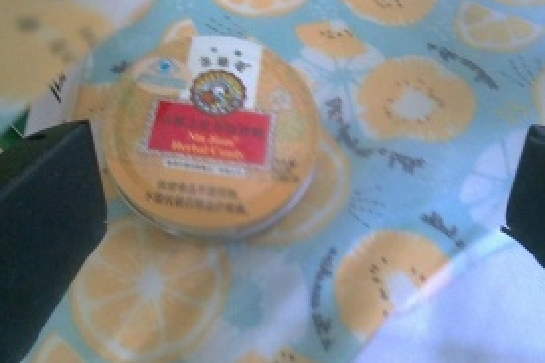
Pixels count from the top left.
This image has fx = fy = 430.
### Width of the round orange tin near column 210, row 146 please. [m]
Something like 0.069m.

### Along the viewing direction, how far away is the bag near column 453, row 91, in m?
Close to 0.172m.

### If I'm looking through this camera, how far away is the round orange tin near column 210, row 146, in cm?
Around 13.8cm.

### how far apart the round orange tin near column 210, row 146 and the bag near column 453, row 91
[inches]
Around 4.0in, point to point.

